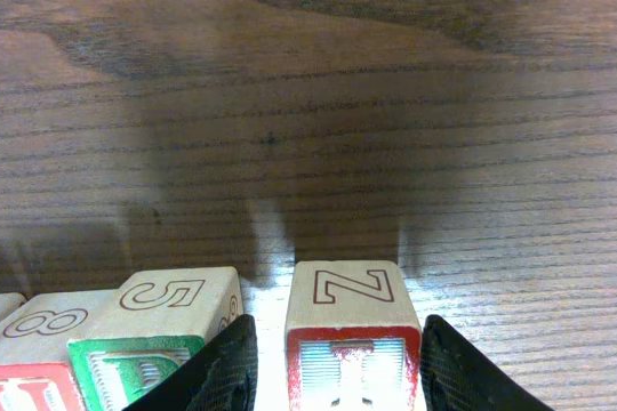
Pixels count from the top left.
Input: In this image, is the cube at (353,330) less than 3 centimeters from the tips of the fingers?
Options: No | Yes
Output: Yes
